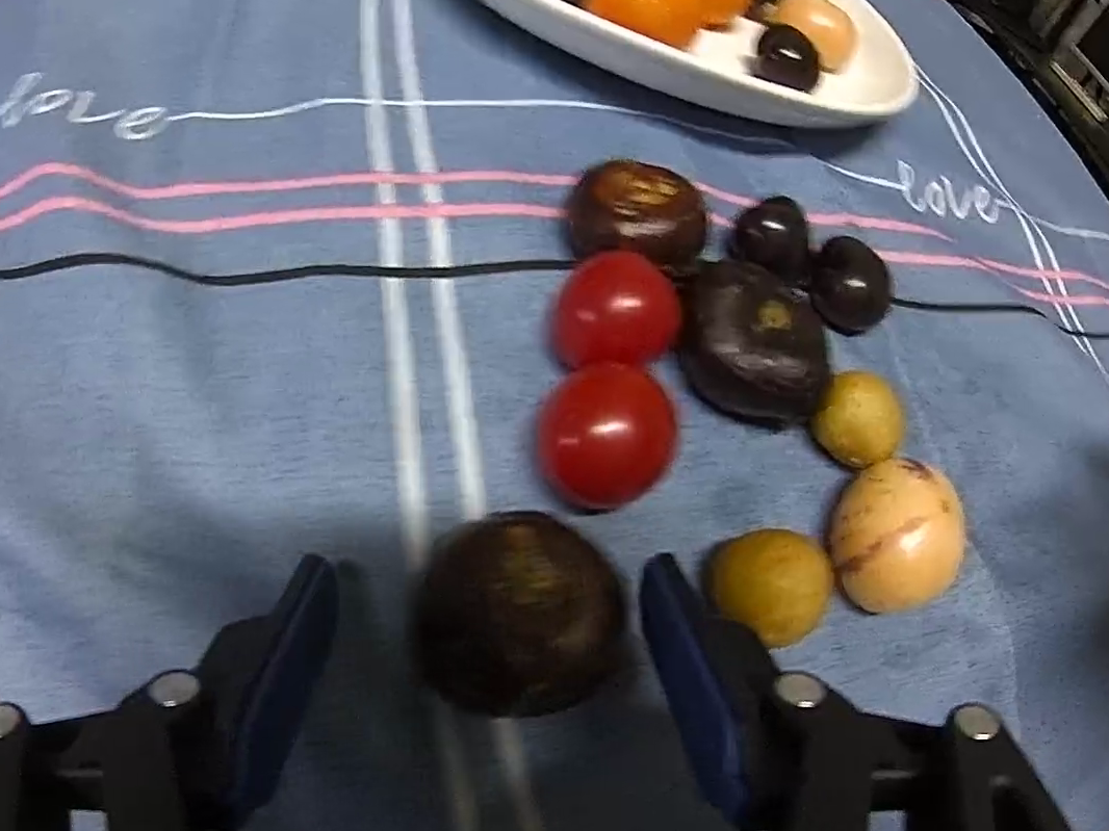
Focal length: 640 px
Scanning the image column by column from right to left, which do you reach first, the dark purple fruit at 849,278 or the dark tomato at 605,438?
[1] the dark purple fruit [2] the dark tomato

[1]

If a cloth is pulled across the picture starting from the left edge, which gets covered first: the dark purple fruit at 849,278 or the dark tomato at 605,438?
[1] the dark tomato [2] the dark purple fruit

[1]

